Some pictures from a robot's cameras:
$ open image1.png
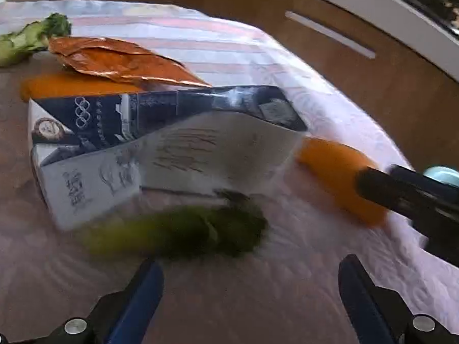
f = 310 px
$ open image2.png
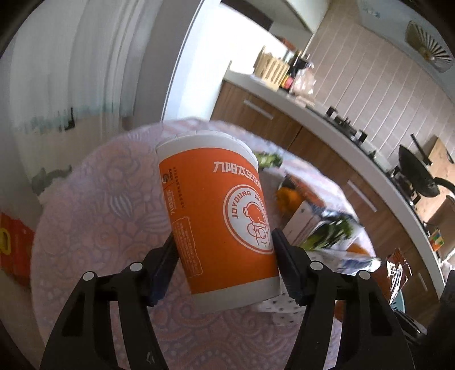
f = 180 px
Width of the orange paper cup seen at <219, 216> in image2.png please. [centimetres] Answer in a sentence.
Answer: To fit around the orange paper cup seen at <219, 216> in image2.png, the fingers should spread 6.0 centimeters.
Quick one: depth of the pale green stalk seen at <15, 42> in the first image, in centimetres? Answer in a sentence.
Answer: The pale green stalk seen at <15, 42> in the first image appears at a camera distance of 15.8 centimeters.
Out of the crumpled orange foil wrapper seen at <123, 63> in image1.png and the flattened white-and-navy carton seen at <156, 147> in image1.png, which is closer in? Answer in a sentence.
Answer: When the crumpled orange foil wrapper seen at <123, 63> in image1.png and the flattened white-and-navy carton seen at <156, 147> in image1.png are compared by distance to the camera, the closer is the flattened white-and-navy carton.
